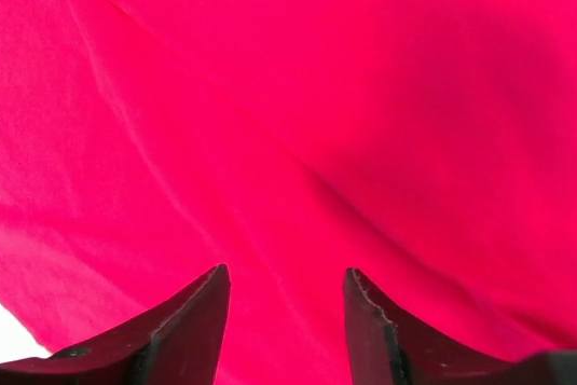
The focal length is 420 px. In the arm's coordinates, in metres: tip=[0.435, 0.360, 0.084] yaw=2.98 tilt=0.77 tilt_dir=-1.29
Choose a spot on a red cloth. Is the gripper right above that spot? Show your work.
Red cloth: pixel (426, 126)
Spot straight below the gripper: (334, 243)
Offset right in the picture ≈ 0.039 m
Offset up in the picture ≈ 0.053 m
Picture right, in the arm's axes = (cos(yaw), sin(yaw)) = (cos(2.98), sin(2.98)) = (-0.987, 0.161)
Picture up, in the arm's axes = (-sin(yaw), cos(yaw)) = (-0.161, -0.987)
Move = offset right × picture right + offset up × picture up = 0.039 × (-0.987, 0.161) + 0.053 × (-0.161, -0.987) = (-0.047, -0.046) m
Goal = tip + move = (0.435, 0.360) + (-0.047, -0.046) = (0.388, 0.314) m
Distance to move = √((-0.047)² + (-0.046)²) = 0.066 m
Lined up (within 0.02 m)? 0.066 ≥ 0.02, so no
